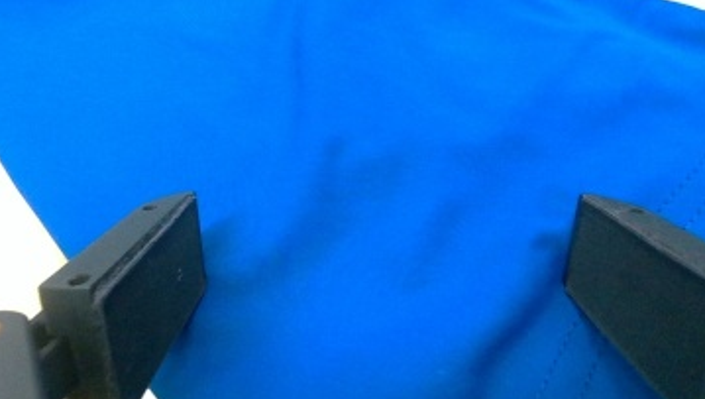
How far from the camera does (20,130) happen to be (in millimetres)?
117

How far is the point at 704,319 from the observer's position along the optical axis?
6.3cm

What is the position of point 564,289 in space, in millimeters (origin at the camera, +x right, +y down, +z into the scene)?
(47, 20, 96)

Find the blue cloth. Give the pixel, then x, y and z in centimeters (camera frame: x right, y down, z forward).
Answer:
(393, 148), at (1.1, -1.4, 11.3)

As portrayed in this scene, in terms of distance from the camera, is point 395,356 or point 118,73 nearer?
point 395,356

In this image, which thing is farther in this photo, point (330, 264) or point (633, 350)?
point (330, 264)

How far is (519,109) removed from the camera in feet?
0.38

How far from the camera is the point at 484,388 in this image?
90 mm

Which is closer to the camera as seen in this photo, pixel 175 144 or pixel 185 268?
pixel 185 268

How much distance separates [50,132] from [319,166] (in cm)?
7.7

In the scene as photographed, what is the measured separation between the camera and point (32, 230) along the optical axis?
11.5 centimetres

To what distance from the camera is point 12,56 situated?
12.8 centimetres

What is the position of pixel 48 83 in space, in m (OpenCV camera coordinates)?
(-0.091, -0.034, 0.124)

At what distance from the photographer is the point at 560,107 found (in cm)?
11.5

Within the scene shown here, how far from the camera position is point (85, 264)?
6.5 centimetres

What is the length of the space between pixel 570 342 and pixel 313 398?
0.06 meters

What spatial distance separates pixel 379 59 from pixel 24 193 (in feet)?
0.34
